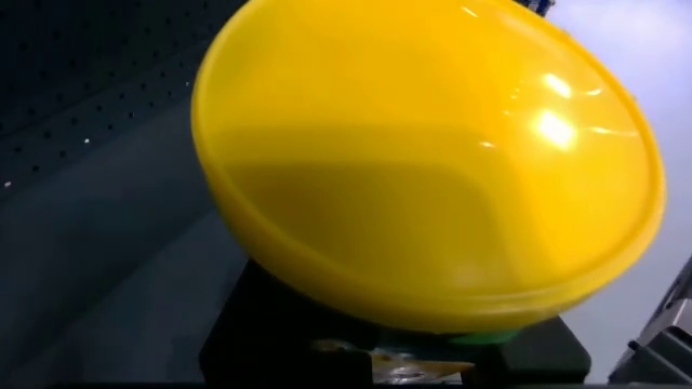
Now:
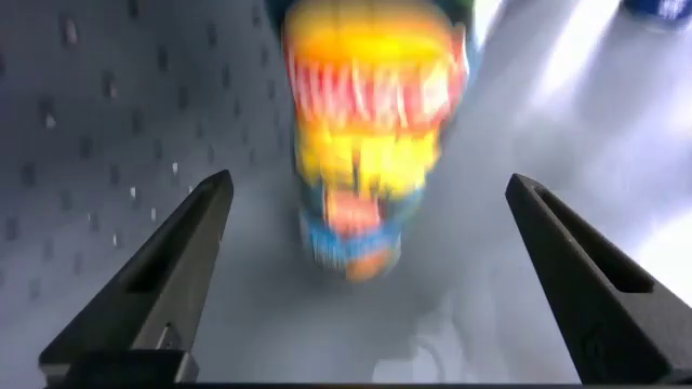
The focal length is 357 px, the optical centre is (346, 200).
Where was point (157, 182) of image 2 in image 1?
[135, 98]
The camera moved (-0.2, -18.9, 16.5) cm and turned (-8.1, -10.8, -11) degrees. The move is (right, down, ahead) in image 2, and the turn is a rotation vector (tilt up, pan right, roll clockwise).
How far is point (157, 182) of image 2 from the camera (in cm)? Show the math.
Same point in image 1: (135, 98)
Lens distortion: small
With the camera's turn undone = (135, 98) rotated by (8.1, 10.8, 11) degrees = (235, 20)
Shift in y = 20 − 182 = -162 px
Pixels from centre = 20 − 200 = -180 px
Depth = (focal length × move down − pixels from centre × move ahead) ÷ shift = (357 × (-18.9) − (-180) × 16.5) ÷ (-162) = (-6747.3 − (-2970)) ÷ (-162) = -3777.3 ÷ (-162) = 23.3 cm
